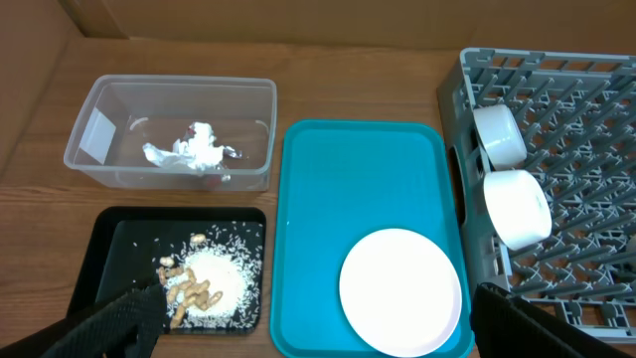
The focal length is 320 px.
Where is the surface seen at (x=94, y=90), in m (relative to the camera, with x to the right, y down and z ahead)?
(-0.378, -0.150, 0.539)

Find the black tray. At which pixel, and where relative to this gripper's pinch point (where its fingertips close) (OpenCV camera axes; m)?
(109,248), offset (-0.337, 0.076, 0.422)

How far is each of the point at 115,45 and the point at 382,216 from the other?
700 mm

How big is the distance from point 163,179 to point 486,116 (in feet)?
1.733

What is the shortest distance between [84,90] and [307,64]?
468 mm

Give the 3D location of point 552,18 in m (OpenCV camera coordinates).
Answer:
(0.486, -0.337, 0.666)

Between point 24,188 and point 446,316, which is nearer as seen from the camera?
point 446,316

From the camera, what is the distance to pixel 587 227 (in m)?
0.548

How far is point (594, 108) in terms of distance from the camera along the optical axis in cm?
66.5

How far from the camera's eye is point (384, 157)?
611 millimetres

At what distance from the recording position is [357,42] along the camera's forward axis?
0.739m

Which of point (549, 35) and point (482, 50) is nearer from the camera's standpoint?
point (482, 50)

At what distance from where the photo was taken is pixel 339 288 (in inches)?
19.85

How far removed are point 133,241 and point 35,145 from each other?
0.292 meters

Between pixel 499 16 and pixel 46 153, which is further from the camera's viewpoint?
pixel 499 16

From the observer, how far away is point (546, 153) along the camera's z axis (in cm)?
58.7

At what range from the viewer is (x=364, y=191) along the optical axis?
1.901 ft

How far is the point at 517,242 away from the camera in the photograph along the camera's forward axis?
0.431 m
